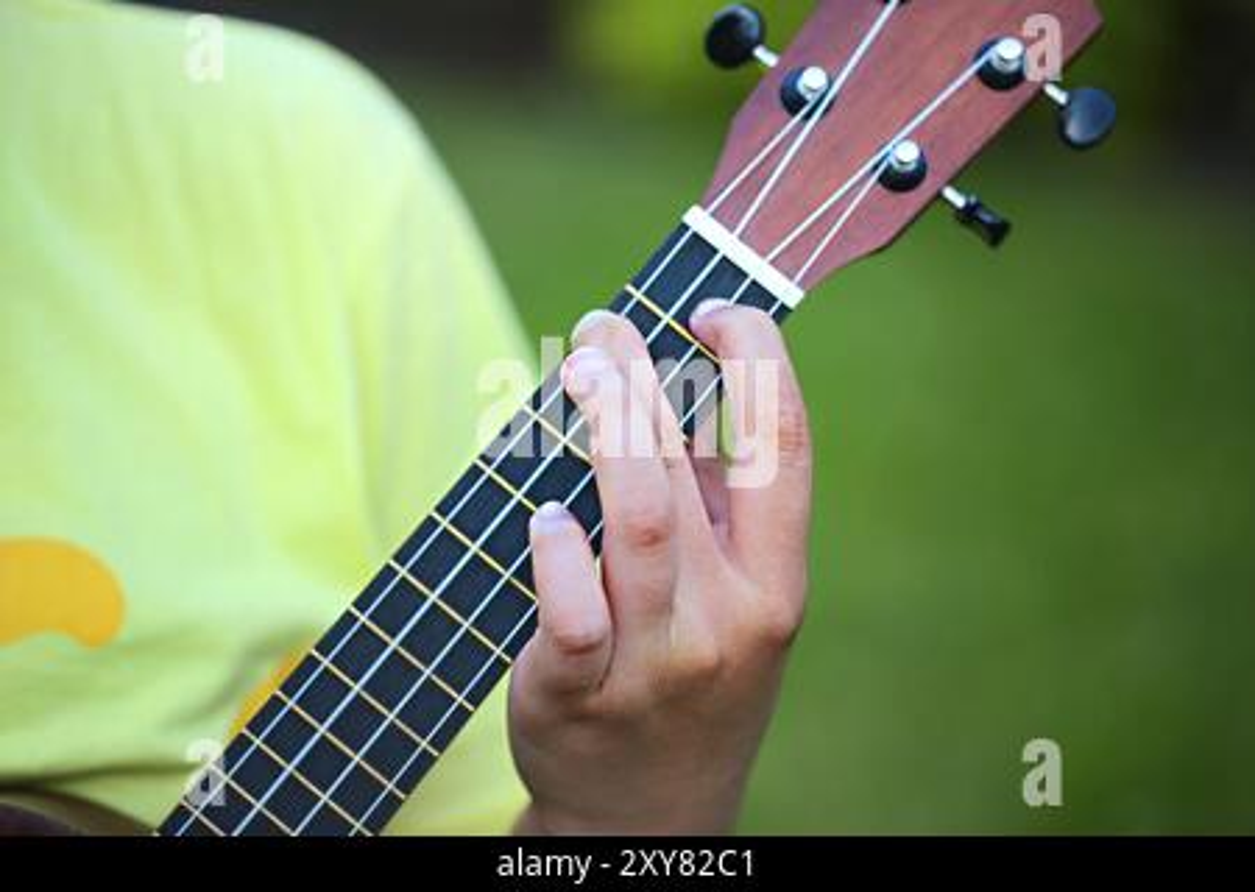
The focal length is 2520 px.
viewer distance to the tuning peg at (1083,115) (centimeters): 55
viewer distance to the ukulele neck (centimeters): 57
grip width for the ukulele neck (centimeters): 4
